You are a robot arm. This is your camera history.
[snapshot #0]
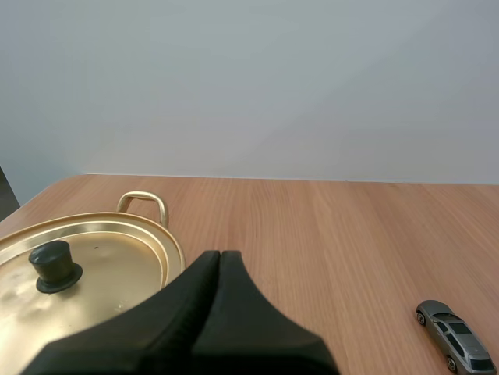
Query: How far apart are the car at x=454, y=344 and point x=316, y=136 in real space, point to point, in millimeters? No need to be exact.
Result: 317
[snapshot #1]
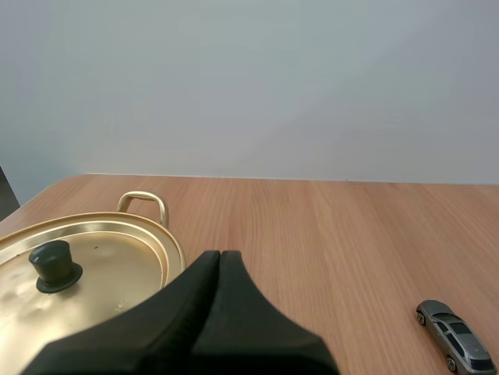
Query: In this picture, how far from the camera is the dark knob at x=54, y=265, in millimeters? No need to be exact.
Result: 196
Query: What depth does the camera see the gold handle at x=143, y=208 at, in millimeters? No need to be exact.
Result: 422
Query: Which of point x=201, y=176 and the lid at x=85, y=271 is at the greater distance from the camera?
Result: point x=201, y=176
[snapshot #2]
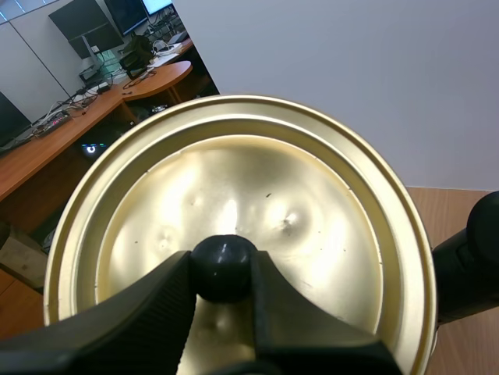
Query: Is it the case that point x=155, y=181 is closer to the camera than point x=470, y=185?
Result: yep
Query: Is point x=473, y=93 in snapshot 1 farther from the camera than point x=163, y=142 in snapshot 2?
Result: yep
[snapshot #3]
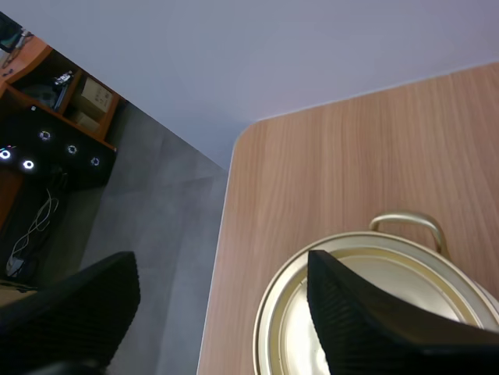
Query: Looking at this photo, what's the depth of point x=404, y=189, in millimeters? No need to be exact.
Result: 317
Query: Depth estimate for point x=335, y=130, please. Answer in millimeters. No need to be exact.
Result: 391
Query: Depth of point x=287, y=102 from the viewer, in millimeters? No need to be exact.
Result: 421
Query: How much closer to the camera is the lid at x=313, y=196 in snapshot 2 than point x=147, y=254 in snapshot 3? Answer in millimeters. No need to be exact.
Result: 1366
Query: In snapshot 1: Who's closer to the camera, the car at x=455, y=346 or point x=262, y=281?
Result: car at x=455, y=346
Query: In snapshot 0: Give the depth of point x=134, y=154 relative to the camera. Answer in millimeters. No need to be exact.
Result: 498
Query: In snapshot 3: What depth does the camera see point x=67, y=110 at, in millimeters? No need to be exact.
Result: 1908
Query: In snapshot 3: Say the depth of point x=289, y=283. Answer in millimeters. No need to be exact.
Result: 252
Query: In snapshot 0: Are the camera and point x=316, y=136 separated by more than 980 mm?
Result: nope
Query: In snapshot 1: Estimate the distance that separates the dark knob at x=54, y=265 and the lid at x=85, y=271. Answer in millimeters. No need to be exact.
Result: 30
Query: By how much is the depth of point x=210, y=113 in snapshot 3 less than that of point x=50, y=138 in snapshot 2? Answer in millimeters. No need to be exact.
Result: 1417
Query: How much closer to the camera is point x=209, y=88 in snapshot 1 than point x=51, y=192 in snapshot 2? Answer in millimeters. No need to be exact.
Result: 1630
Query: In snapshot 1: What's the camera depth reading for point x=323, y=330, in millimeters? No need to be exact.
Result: 258
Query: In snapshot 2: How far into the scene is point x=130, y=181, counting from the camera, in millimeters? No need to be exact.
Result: 155
